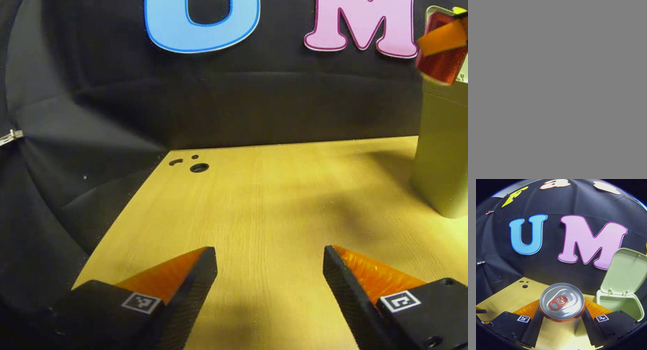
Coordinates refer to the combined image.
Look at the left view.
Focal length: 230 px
i need the depth for the surface at (x=254, y=147)
(A) 0.683 metres
(B) 1.501 metres
(A) 0.683 metres
Checking: how far is the surface at (x=138, y=110) from my camera right now?
(A) 0.591 metres
(B) 0.285 metres
(C) 0.410 metres
(D) 0.852 metres
(A) 0.591 metres
Going by depth from the camera, is the surface at (x=367, y=138) the nearer one relative to the surface at (x=200, y=8)?
(A) Yes
(B) No
(B) No
